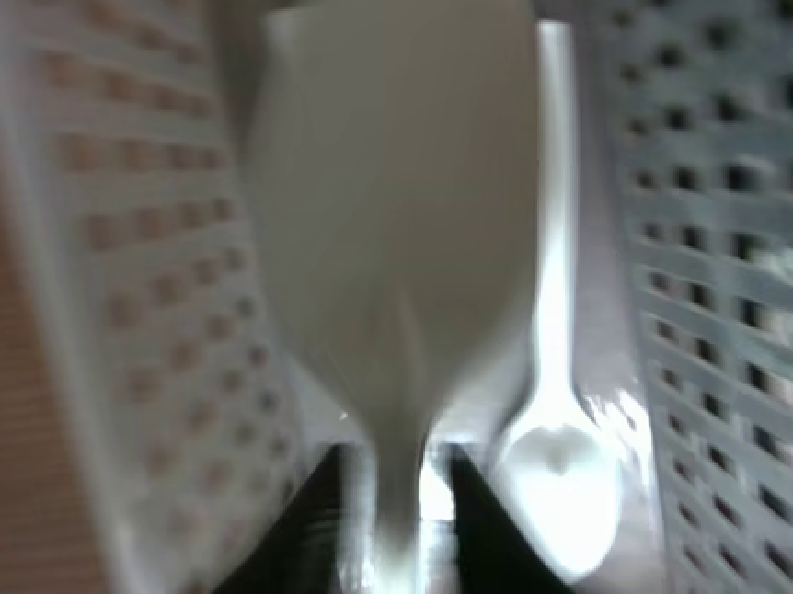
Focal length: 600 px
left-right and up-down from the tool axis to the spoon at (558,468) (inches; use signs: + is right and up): (2.0, -2.5)
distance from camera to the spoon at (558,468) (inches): 7.1
